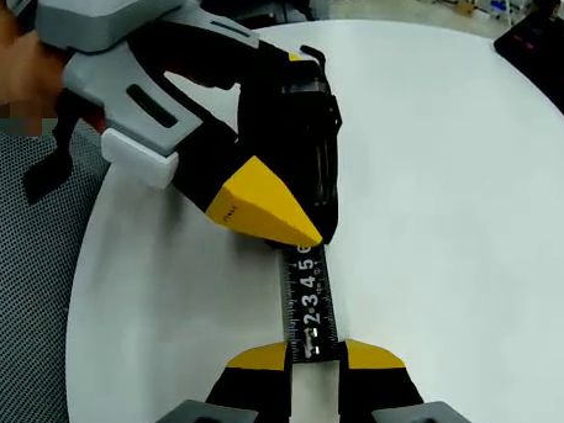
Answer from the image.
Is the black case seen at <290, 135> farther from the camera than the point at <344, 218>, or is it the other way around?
the point at <344, 218>
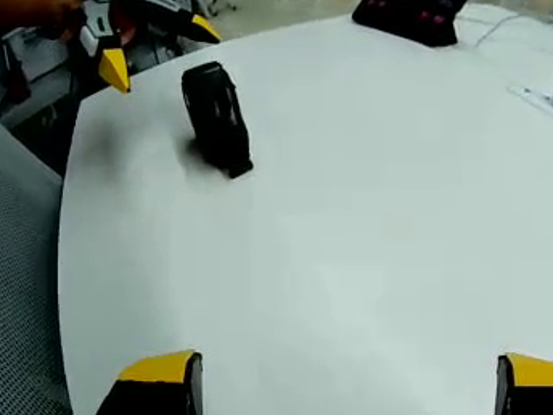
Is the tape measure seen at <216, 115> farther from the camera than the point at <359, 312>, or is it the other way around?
the tape measure seen at <216, 115>
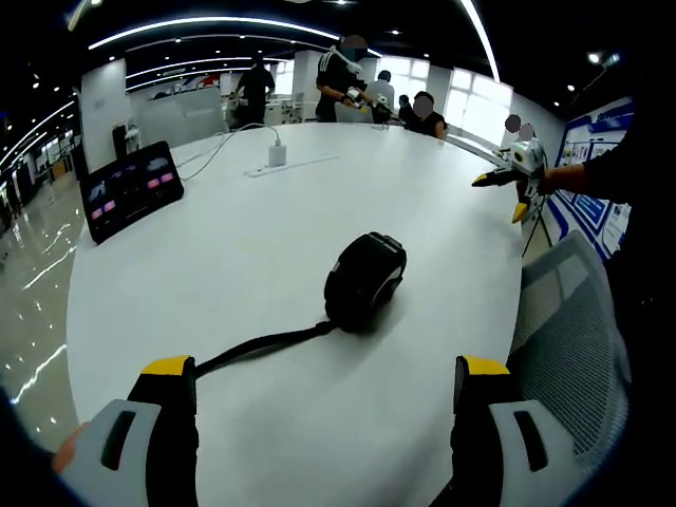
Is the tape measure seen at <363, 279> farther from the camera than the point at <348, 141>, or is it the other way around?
the point at <348, 141>
